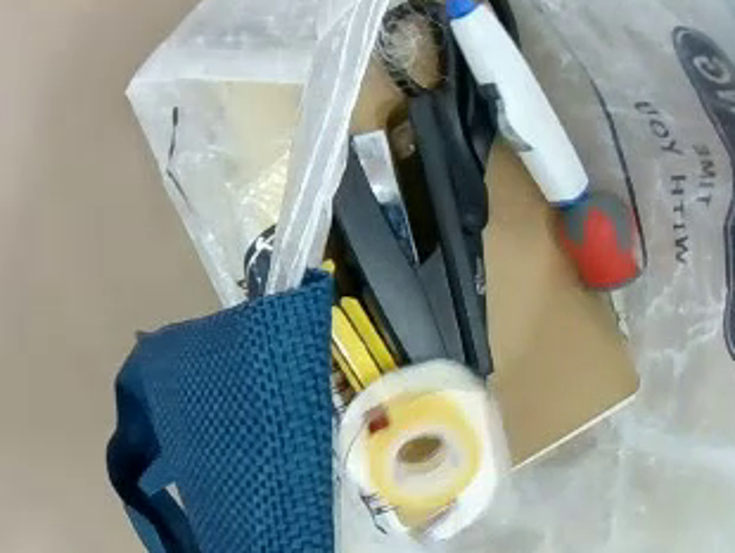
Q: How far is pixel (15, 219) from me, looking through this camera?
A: 0.337m
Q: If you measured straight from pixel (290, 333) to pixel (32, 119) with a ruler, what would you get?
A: 0.272m
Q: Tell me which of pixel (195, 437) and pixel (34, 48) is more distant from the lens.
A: pixel (34, 48)
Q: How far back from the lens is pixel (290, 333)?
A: 0.111m
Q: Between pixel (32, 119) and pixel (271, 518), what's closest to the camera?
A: pixel (271, 518)
